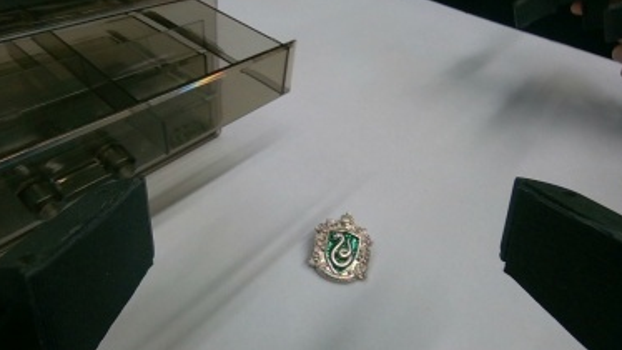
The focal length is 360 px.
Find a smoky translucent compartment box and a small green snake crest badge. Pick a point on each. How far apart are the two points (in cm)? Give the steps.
Smoky translucent compartment box: pixel (49, 100), depth ≈ 17.2 cm
Small green snake crest badge: pixel (340, 259), depth ≈ 20.3 cm
Difference across the image ≈ 16.6 cm
Depth difference = 20.3 - 17.2 = 3.1 cm
Total distance = √(difference across the image² + depth difference²) = √(16.6² + 3.1²) = 16.9 cm
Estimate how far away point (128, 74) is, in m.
0.193
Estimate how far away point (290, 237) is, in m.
0.218
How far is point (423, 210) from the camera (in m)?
0.247
